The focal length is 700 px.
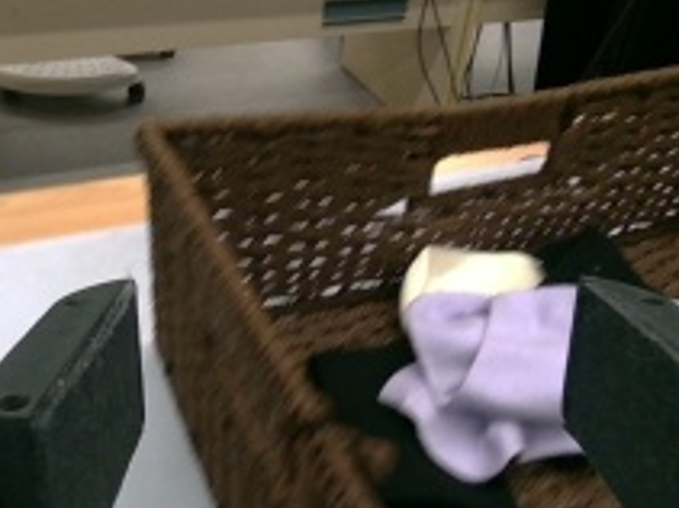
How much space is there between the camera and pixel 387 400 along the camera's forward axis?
31.8 centimetres

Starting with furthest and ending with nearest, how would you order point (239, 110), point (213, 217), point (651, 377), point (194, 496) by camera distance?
point (239, 110)
point (213, 217)
point (194, 496)
point (651, 377)

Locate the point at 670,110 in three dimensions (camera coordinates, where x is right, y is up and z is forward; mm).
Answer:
(192, 83, 427)

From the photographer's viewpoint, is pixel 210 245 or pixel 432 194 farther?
pixel 432 194

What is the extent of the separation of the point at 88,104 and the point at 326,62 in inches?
32.09

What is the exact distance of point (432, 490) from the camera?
278mm

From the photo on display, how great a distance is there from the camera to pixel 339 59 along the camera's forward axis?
2385mm

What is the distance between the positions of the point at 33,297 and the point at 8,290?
0.054 feet

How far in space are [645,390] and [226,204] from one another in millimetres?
260

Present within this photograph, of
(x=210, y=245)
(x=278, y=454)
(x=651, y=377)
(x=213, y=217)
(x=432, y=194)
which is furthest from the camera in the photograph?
(x=432, y=194)

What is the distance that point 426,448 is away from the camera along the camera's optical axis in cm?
30.0

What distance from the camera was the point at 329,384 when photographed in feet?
1.068

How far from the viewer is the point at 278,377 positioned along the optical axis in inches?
7.66

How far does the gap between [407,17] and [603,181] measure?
4.496 ft

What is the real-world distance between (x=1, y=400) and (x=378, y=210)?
1.007 feet

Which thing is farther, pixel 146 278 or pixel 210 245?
pixel 146 278

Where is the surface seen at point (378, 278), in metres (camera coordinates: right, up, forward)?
(0.020, -0.014, 0.393)

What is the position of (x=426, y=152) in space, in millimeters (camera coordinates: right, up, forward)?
(43, 51, 364)

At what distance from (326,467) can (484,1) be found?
1.738 meters

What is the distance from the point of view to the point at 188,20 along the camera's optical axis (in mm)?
1492

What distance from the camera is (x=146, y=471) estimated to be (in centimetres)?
28.9

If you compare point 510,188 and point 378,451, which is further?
point 510,188

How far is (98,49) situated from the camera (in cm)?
144.4
